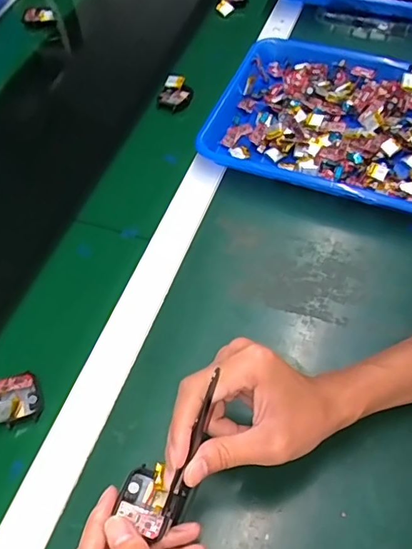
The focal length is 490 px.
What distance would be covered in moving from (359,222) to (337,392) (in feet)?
0.837

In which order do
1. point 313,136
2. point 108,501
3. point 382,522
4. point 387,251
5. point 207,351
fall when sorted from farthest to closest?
point 313,136, point 387,251, point 207,351, point 382,522, point 108,501

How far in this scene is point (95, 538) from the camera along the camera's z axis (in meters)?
0.288

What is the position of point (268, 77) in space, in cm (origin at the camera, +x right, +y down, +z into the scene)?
(8.2, -25.0, 67.0)

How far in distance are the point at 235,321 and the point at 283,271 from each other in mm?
79

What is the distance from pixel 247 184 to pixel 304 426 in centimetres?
33.1

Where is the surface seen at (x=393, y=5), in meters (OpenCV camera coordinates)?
(0.261, -0.367, 0.725)

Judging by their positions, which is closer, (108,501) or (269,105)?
(108,501)

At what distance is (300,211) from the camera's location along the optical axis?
1.824ft

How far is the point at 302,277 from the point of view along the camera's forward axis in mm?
493

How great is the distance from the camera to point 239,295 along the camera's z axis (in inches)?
18.87

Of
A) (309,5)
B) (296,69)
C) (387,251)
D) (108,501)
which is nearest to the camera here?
(108,501)

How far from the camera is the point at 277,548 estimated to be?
345 millimetres

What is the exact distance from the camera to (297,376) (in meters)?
0.329

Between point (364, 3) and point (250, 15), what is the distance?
0.548ft

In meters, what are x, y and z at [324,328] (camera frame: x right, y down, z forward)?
(0.112, 0.052, 0.457)

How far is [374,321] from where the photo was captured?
1.514 ft

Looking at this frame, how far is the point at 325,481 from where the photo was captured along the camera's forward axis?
371 mm

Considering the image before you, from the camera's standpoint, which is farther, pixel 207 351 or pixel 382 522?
pixel 207 351

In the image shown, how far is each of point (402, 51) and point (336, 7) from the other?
0.388 ft

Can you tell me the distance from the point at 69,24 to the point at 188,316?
8.161 feet

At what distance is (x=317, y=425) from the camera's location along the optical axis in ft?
1.072

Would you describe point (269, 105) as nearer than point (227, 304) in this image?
No
